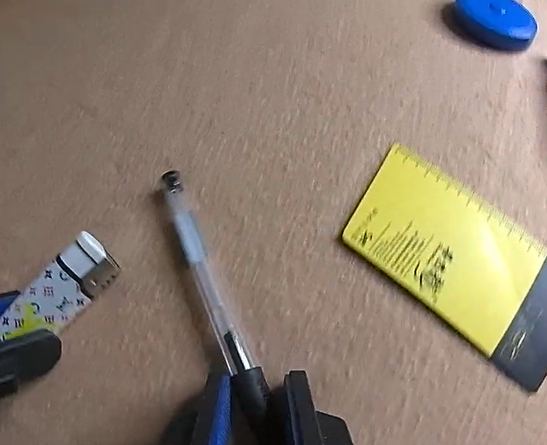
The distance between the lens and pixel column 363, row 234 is 13.9 centimeters.
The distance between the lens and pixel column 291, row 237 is 14.4 centimeters.
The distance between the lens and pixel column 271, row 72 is 18.2 centimeters.
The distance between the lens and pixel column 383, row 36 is 18.6 centimeters.
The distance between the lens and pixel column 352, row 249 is 13.9 centimeters.
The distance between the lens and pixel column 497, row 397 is 11.0 centimeters.
